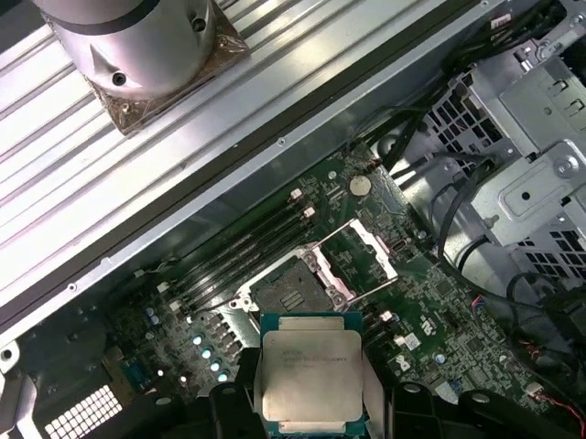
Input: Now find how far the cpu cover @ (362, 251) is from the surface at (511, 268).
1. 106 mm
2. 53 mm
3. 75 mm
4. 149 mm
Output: 4. 149 mm
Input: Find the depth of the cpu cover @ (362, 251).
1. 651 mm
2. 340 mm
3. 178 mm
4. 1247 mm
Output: 2. 340 mm
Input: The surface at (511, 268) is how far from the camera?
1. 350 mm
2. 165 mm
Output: 1. 350 mm
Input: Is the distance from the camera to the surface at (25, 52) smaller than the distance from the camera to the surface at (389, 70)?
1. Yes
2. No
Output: 2. No
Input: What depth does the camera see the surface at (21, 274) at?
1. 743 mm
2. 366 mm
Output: 2. 366 mm
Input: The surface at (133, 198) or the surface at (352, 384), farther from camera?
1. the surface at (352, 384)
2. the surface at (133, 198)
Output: 2. the surface at (133, 198)
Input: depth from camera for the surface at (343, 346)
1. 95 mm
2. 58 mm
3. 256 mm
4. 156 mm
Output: 4. 156 mm
